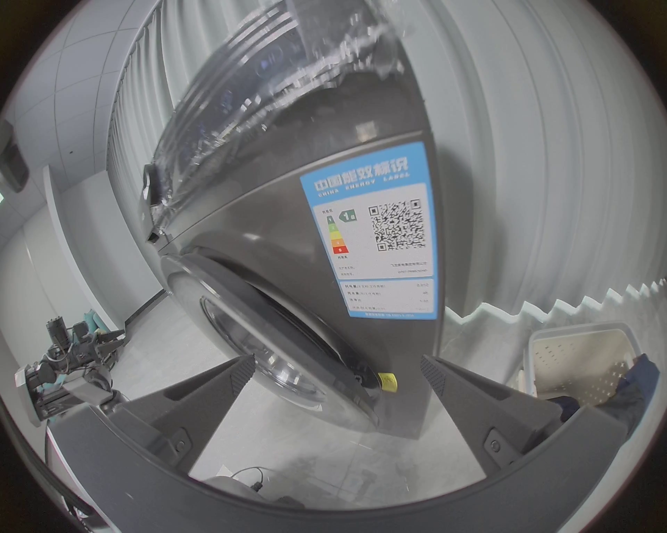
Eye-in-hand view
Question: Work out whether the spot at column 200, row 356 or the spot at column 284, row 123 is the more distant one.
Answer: the spot at column 200, row 356

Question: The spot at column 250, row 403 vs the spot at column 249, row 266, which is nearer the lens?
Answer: the spot at column 249, row 266

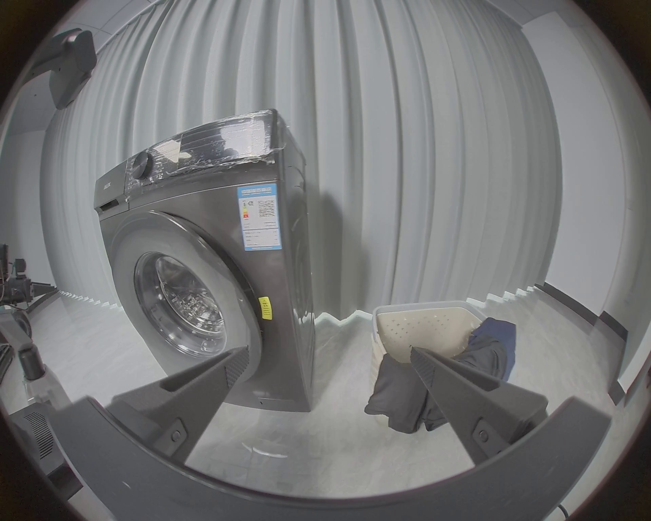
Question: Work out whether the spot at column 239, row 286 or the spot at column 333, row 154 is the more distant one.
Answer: the spot at column 333, row 154

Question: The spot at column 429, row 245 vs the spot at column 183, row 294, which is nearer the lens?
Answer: the spot at column 183, row 294

